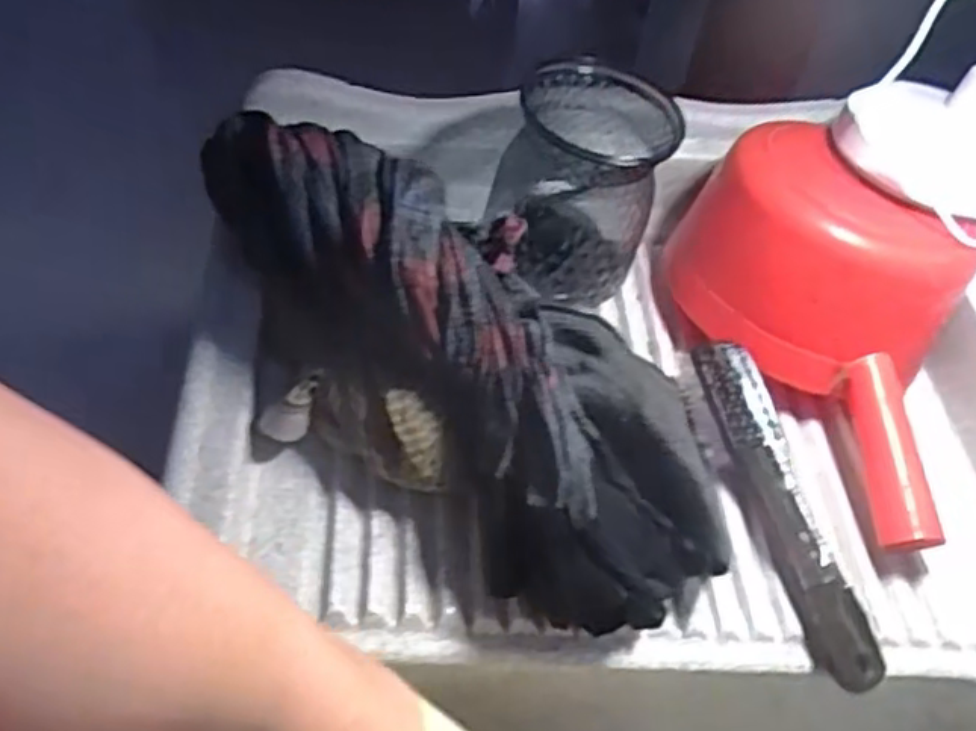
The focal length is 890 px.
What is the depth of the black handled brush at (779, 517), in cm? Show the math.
Edges: (714, 343), (863, 692)
Real size parallel to the image plane ≈ 21.6 cm
Apparent size = √((863 − 714)² + (692 − 343)²) = 379 px
Distance from the camera = focal length × real size ÷ apparent size = 890 × 21.6 ÷ 379 = 50.7 cm
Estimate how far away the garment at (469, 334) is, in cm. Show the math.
Edges: (259, 111), (635, 627)
Real size parallel to the image plane ≈ 33.3 cm
Apparent size = √((635 − 259)² + (627 − 111)²) = 638 px
Distance from the camera = focal length × real size ÷ apparent size = 890 × 33.3 ÷ 638 = 46.5 cm
